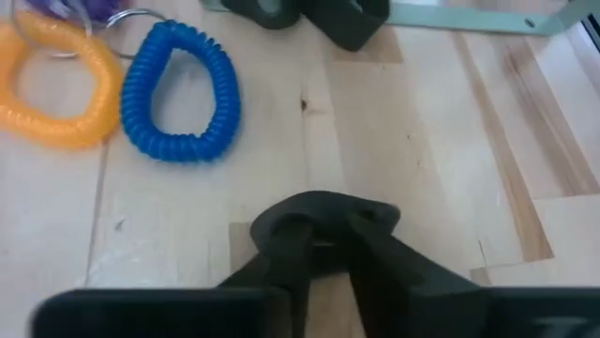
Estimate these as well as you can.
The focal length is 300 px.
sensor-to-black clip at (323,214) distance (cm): 9.5
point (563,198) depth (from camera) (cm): 12.6
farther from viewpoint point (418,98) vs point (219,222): point (418,98)
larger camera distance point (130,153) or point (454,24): point (454,24)
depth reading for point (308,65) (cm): 12.5
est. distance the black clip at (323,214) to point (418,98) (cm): 7.1
